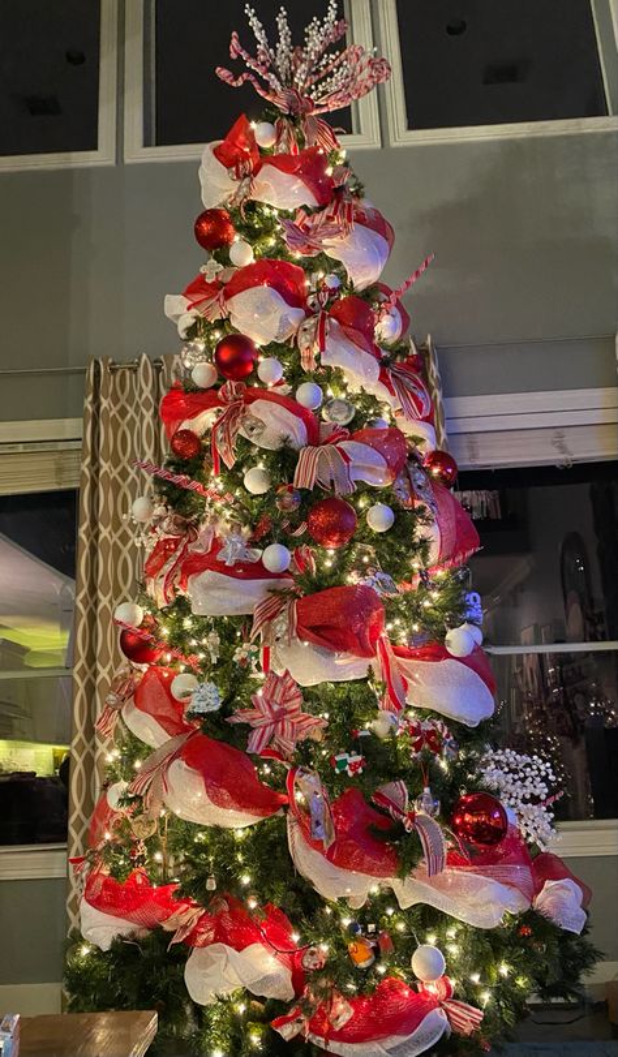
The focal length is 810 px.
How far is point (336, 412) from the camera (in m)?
1.703
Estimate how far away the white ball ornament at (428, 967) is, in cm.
132.9
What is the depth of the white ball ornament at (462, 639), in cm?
156.1
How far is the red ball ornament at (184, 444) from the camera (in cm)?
185.7
